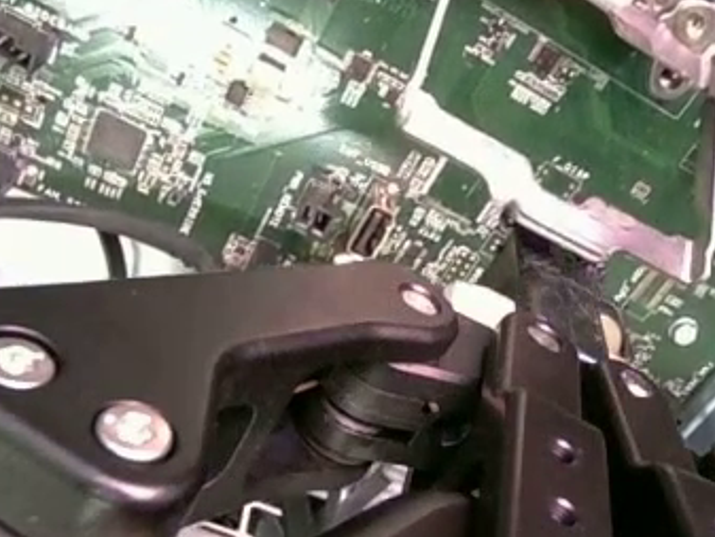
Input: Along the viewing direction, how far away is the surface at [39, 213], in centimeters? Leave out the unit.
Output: 20.0
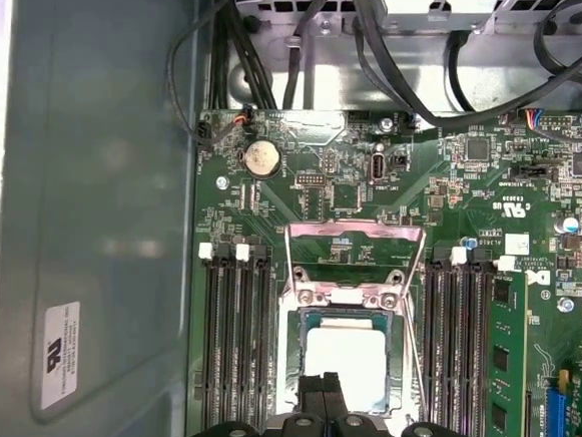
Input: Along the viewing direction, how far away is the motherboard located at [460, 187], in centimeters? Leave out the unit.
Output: 22.3
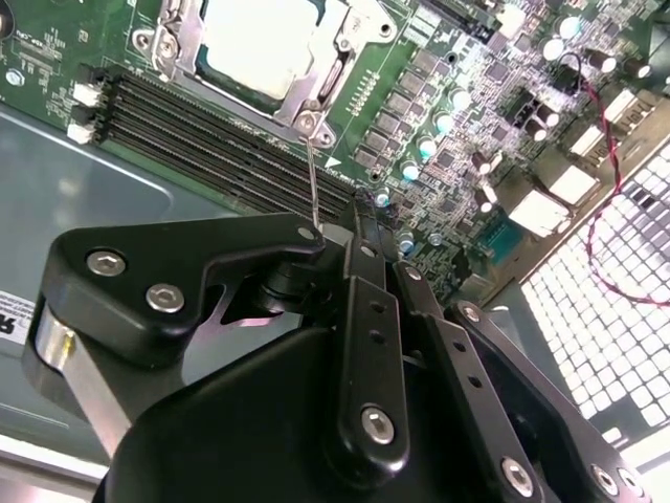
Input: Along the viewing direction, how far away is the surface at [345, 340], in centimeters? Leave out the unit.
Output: 7.8
